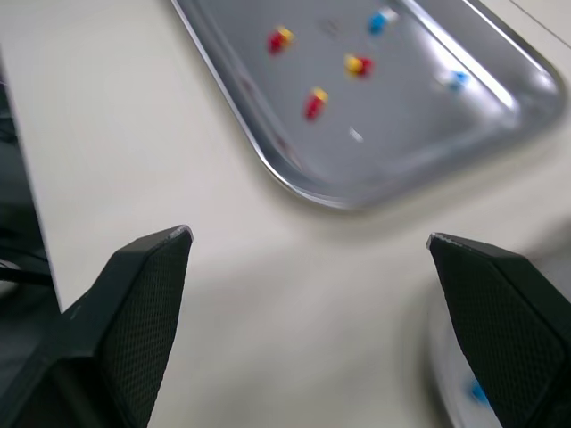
Query: What's the depth to the spot at (160, 174)?
A) 76 cm
B) 38 cm
C) 19 cm
D) 9 cm
Result: C) 19 cm
Query: distance from camera to the spot at (244, 205)?
A) 18 cm
B) 9 cm
Result: A) 18 cm
Query: What is the distance between the camera and the spot at (420, 220)?
A) 30 cm
B) 18 cm
Result: B) 18 cm
Query: Please tell me the depth of the spot at (536, 102) as seen from the camera.
A) 5 cm
B) 10 cm
C) 22 cm
D) 46 cm
Result: C) 22 cm
Query: Is the spot at (453, 84) nearer to the camera than the spot at (475, 347), or the other way round?
A) the spot at (475, 347)
B) the spot at (453, 84)
Result: A) the spot at (475, 347)
